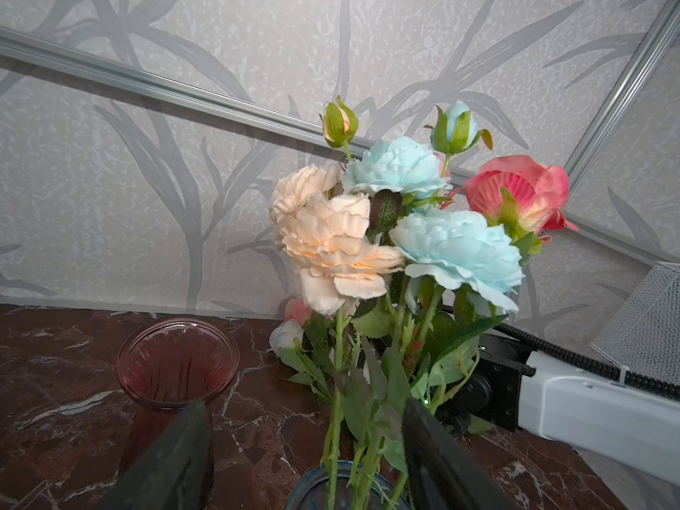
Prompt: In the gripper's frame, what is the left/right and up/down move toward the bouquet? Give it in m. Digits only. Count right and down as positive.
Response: 0.045, -0.014

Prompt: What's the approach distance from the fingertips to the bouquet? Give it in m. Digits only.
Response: 0.088

